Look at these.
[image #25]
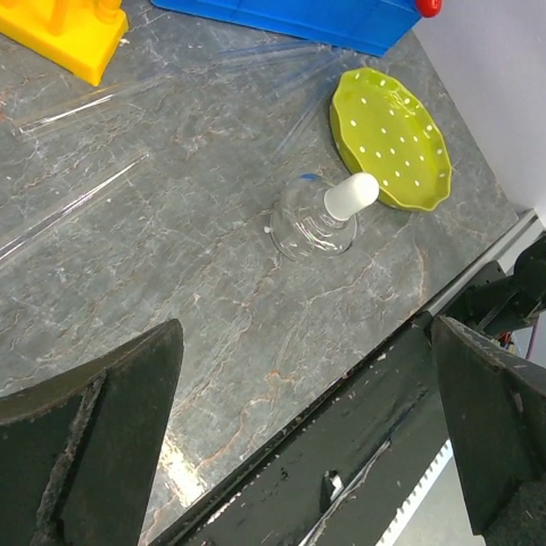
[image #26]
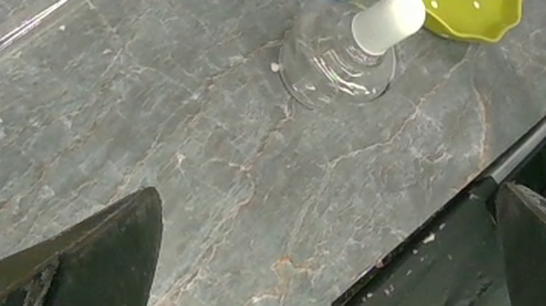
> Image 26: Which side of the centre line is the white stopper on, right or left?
right
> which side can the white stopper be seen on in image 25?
right
